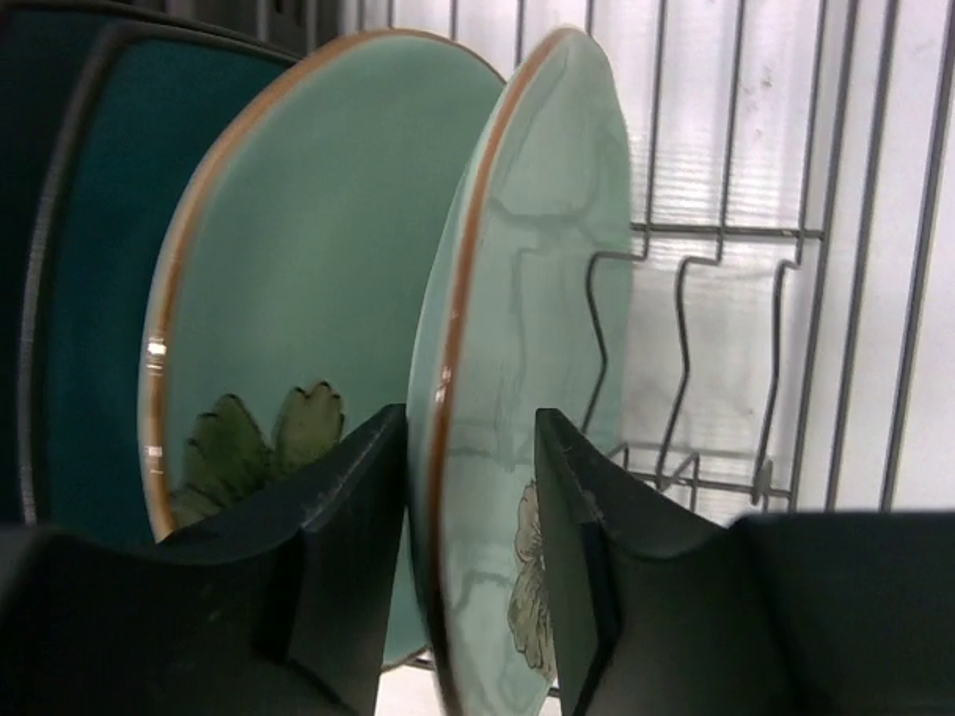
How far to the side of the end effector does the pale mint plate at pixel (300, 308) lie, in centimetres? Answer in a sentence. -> The lateral offset of the pale mint plate at pixel (300, 308) from the gripper fingertips is 4.4 centimetres to the left.
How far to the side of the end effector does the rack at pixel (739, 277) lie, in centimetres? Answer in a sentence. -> The lateral offset of the rack at pixel (739, 277) from the gripper fingertips is 11.3 centimetres to the right.
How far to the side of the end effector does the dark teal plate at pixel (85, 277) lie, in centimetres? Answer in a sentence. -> The lateral offset of the dark teal plate at pixel (85, 277) from the gripper fingertips is 8.2 centimetres to the left.
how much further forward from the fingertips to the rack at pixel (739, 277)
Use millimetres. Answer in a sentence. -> For the fingertips to be even with the rack at pixel (739, 277), the arm must advance 116 millimetres.
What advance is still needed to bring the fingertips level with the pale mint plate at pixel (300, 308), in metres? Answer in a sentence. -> The approach-axis offset between the TCP and the pale mint plate at pixel (300, 308) is 0.024 metres.
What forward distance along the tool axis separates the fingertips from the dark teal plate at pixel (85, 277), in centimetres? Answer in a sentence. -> The dark teal plate at pixel (85, 277) lies ahead of the gripper tips, along the gripper axis, by 1.2 centimetres.
